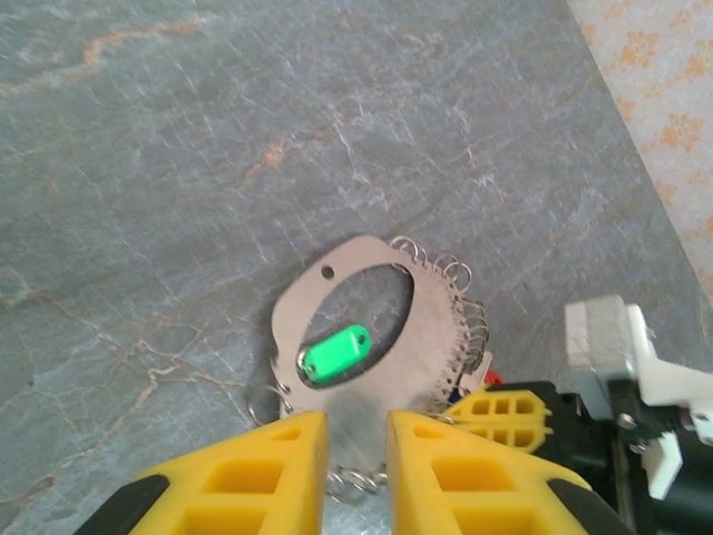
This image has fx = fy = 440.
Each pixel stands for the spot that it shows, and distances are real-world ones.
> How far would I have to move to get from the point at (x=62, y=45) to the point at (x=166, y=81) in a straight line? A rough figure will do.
About 54 mm.
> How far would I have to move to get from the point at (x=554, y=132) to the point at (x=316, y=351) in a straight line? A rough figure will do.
About 406 mm.
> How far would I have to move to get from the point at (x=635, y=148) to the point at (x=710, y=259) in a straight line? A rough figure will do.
About 192 mm.
